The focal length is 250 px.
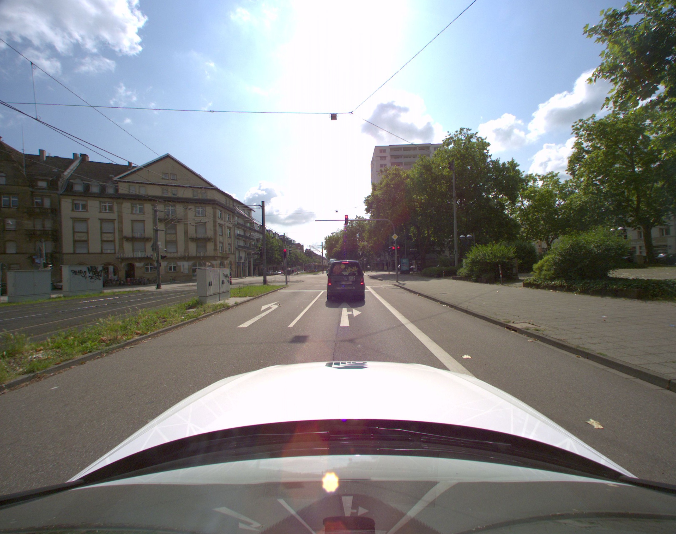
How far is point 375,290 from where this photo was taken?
51.5 feet

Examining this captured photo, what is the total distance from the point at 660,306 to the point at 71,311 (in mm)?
19117

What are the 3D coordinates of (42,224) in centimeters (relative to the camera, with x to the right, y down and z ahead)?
(-4879, -664, 4114)

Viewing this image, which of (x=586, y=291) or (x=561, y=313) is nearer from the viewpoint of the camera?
(x=561, y=313)

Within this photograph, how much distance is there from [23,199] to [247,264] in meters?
39.0

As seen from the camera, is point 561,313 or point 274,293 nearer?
point 561,313

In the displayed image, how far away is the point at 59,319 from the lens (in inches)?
321

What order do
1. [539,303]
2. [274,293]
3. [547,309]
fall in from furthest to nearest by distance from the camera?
[274,293] → [539,303] → [547,309]

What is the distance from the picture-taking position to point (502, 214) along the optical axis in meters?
37.3

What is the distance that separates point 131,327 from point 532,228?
228ft

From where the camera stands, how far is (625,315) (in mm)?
5957

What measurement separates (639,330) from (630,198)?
54.4m

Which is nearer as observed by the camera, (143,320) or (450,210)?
(143,320)

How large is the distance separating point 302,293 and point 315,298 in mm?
2769

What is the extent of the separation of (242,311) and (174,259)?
4879cm

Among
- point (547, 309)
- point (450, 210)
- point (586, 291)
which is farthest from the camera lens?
point (450, 210)

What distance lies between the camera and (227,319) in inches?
299

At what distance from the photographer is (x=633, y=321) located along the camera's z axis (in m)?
5.51

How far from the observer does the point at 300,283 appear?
23760 millimetres

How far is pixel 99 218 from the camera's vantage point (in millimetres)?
44037

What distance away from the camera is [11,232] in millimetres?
39625

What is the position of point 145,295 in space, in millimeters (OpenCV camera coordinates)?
(-12897, 1949, 16557)

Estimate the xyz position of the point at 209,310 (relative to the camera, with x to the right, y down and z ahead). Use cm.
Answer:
(-445, 149, 842)
